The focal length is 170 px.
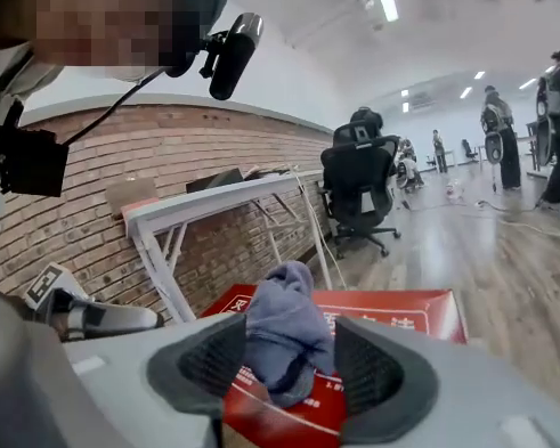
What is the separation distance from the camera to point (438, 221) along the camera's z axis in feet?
4.681

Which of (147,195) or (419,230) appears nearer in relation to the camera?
(147,195)

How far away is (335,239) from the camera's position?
187.4 centimetres

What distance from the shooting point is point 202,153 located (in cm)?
102.6

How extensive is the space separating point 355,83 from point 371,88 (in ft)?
1.121

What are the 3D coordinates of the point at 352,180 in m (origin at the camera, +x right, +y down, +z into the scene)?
(0.505, -0.305, 1.123)

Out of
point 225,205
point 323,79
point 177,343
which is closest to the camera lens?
point 177,343

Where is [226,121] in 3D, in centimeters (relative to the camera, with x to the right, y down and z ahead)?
(-41.1, -78.2, 118.3)

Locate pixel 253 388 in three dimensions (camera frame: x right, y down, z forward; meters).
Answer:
(-0.026, 0.151, 0.121)

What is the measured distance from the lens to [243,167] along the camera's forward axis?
1258 millimetres

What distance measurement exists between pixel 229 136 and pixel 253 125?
1.002 feet

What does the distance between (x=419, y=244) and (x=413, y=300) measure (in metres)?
1.466

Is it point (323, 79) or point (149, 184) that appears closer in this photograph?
point (149, 184)

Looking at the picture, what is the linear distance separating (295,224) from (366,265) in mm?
694

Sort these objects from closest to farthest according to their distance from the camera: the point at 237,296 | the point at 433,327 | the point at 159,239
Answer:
the point at 433,327 < the point at 237,296 < the point at 159,239

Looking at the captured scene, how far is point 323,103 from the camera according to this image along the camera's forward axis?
7.408ft

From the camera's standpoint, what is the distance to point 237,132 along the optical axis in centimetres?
125.0

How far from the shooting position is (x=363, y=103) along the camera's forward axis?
119.07 inches

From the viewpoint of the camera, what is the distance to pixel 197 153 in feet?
3.290

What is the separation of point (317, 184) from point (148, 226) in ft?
6.175

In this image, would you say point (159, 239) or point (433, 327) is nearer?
point (433, 327)

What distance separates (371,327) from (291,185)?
0.786 metres

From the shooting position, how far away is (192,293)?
868 millimetres
